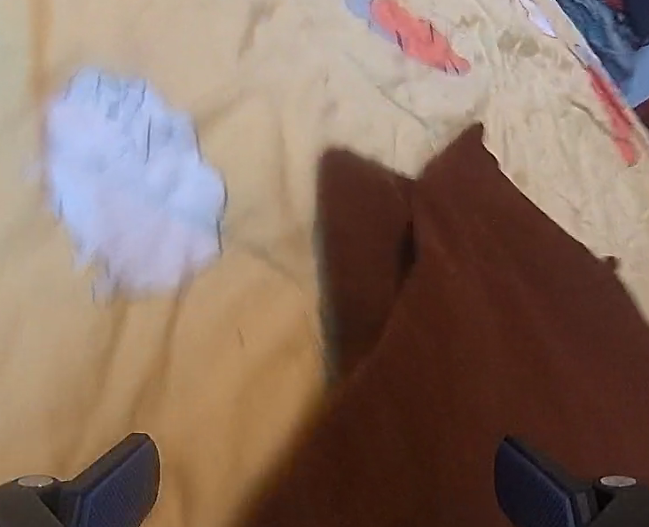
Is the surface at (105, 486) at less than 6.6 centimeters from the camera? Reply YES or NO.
NO
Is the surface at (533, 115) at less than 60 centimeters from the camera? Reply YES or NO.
YES
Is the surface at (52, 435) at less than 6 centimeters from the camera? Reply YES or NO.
NO
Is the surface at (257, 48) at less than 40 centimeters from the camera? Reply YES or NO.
YES
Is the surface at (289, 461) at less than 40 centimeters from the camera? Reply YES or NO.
YES
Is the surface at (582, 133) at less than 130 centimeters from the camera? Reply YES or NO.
YES
